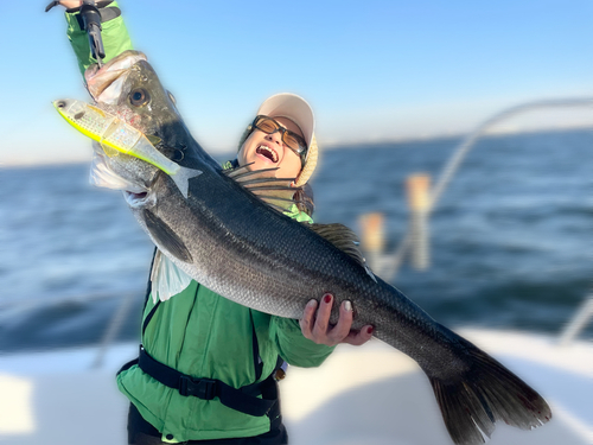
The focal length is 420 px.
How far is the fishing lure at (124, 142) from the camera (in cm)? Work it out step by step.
Opposite edges: (52, 103), (179, 166)
True size ≈ 20.0 cm
Size in pixels = √((179 − 52)² + (166 − 103)²) = 142 px
Depth = focal length × true size ÷ size in pixels = 420 × 20.0 ÷ 142 = 59.2 cm
